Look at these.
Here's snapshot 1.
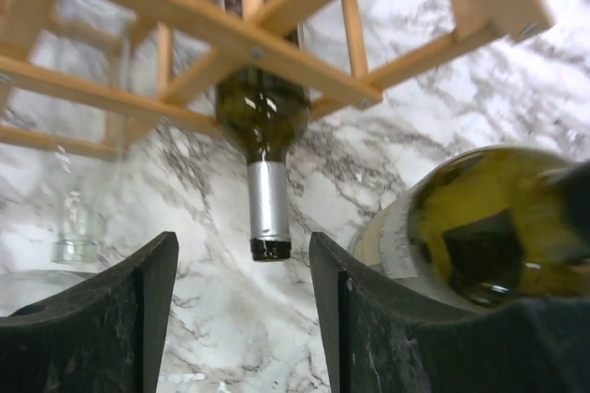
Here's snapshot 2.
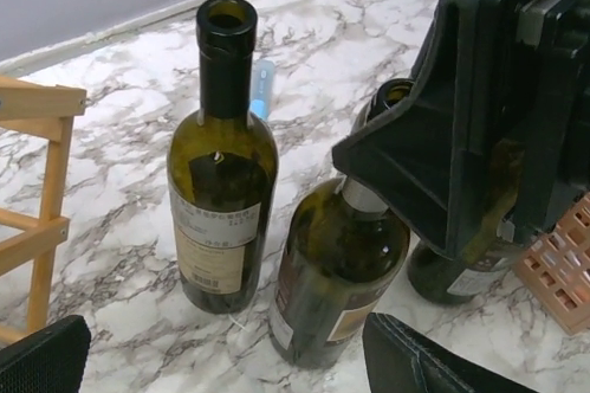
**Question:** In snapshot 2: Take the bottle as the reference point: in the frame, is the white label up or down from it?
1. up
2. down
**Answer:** 2. down

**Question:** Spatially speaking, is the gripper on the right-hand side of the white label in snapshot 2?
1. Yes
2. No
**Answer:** 1. Yes

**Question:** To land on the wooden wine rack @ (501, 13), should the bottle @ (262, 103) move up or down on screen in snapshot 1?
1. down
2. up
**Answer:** 2. up

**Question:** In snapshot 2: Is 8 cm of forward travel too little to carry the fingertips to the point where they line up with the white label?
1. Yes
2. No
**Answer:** 1. Yes

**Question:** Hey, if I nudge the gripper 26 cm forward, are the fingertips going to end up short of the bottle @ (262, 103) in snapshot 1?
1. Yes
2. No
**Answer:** 2. No

